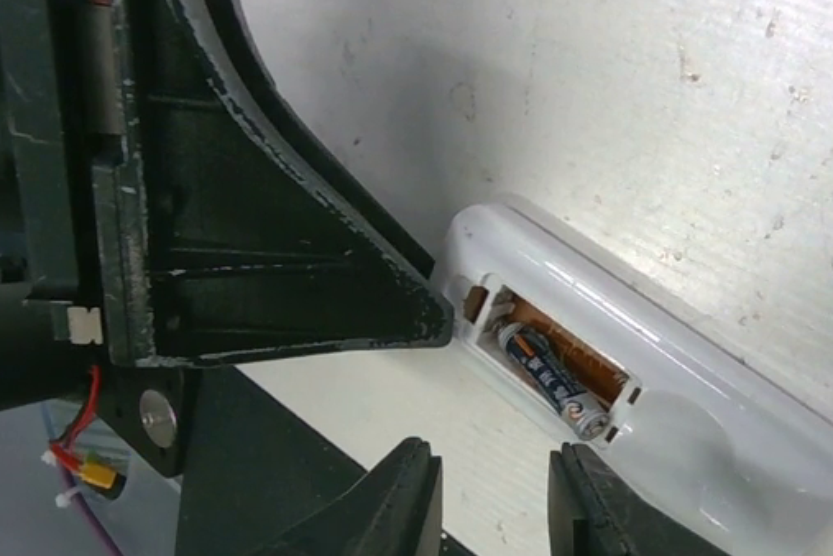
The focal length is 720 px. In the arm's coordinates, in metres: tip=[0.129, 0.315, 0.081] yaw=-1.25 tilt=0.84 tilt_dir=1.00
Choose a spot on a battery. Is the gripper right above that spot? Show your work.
Battery: pixel (524, 344)
Going straight down, the gripper lands at: (607, 392)
Offset right in the image ≈ -0.027 m
Offset up in the image ≈ 0.009 m
Image right, in the arm's axes = (cos(yaw), sin(yaw)) = (cos(-1.25), sin(-1.25)) = (0.315, -0.949)
Image up, in the arm's axes = (-sin(yaw), cos(yaw)) = (0.949, 0.315)
Move = offset right × image right + offset up × image up = -0.027 × (0.315, -0.949) + 0.009 × (0.949, 0.315) = (0.000, 0.028) m
Goal = tip + move = (0.129, 0.315) + (0.000, 0.028) = (0.129, 0.343) m
Distance to move = √(0.000² + 0.028²) = 0.028 m
Lined up (within 0.02 m)? 0.028 ≥ 0.02, so no
